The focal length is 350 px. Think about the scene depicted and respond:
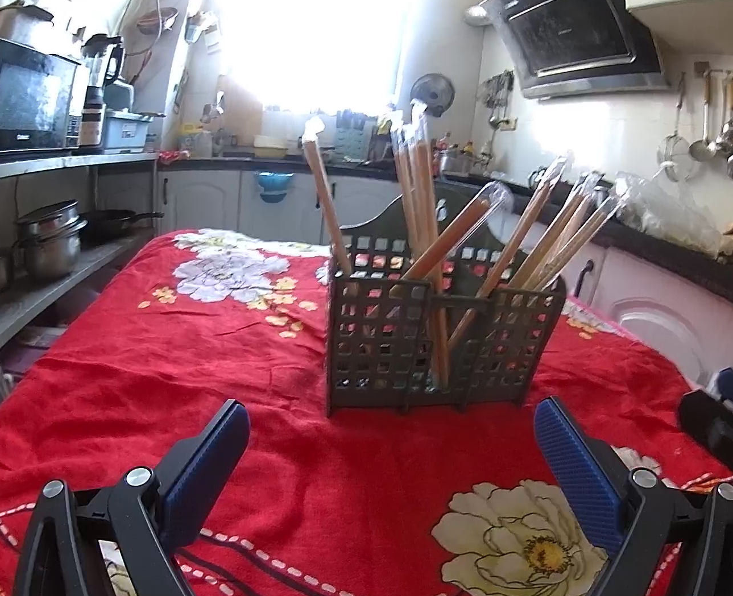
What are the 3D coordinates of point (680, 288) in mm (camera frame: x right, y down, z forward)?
(517, -23, 406)

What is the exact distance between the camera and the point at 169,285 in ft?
1.338

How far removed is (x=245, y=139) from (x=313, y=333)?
1941 mm

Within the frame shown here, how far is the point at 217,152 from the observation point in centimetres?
173.7

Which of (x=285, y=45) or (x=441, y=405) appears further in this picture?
(x=285, y=45)

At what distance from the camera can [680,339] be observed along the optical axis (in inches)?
15.80

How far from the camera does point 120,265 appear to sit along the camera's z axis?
1.228m

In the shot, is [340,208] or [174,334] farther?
[340,208]

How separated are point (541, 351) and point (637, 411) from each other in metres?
0.135

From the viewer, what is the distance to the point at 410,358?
0.799 ft

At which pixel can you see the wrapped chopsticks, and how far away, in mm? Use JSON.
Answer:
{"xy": [547, 232], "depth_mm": 244}

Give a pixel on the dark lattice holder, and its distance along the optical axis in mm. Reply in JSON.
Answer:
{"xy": [433, 335], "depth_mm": 239}

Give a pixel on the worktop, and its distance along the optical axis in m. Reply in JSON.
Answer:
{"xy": [285, 460], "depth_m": 0.193}

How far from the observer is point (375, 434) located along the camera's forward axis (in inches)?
8.89

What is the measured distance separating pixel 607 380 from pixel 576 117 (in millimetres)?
1461

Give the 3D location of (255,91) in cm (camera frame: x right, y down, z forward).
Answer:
(-69.5, -126.9, 181.0)

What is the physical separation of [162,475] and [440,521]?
15.2 cm

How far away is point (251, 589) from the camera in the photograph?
112 millimetres

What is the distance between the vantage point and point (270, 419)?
0.718 ft

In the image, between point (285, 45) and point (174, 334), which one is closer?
point (174, 334)
